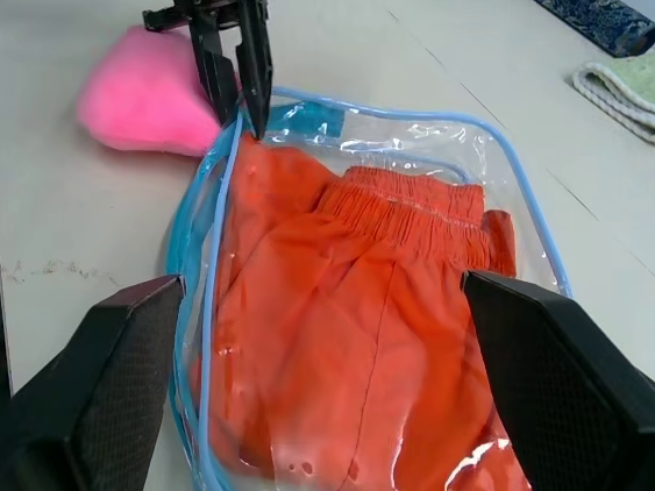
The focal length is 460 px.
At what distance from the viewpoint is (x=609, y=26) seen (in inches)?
24.27

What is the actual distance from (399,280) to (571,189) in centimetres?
22.1

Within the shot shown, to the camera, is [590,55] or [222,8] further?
[590,55]

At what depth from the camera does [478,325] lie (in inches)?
3.88

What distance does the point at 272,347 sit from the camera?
0.20m

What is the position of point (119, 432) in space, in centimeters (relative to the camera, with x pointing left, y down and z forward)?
(3.0, 2.7, 6.4)

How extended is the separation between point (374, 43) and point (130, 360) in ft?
1.46

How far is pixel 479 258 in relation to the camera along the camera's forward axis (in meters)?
0.26

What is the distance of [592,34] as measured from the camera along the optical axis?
62.9 cm

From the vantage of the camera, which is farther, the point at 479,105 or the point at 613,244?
the point at 479,105

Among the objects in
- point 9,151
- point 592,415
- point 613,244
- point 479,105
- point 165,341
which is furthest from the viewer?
point 479,105

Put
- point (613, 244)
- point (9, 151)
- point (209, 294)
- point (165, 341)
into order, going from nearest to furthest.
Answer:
point (165, 341), point (209, 294), point (9, 151), point (613, 244)

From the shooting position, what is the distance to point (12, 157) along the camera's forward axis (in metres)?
0.25

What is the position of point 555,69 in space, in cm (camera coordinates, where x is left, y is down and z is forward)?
(-26.2, -20.3, 53.5)

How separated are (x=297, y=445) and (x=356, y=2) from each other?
0.48 m

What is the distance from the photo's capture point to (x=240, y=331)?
0.641 ft

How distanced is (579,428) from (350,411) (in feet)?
0.43

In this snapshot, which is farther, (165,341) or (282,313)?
(282,313)

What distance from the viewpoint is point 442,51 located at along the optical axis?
19.02 inches

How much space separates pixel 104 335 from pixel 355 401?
14.1cm

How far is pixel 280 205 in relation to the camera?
245 millimetres

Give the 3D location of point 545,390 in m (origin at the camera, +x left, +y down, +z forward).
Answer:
(-0.034, 0.023, 0.072)
